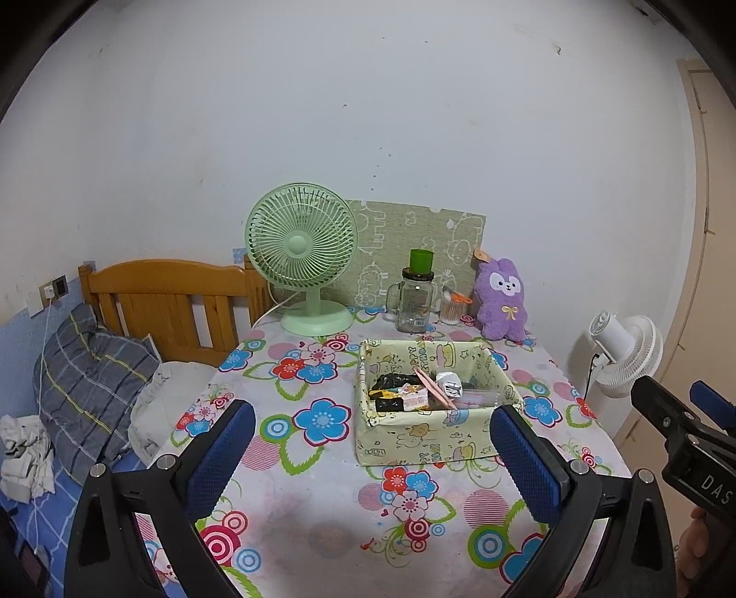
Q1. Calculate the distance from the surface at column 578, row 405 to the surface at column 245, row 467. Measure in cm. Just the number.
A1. 56.8

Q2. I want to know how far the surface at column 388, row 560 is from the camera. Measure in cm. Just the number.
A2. 20.6

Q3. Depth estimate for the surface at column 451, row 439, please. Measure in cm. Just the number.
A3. 29.8

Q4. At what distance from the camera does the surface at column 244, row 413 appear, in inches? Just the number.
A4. 3.8

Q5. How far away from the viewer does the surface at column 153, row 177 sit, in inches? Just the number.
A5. 23.8

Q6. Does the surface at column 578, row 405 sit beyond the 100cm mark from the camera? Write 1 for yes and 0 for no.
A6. 0

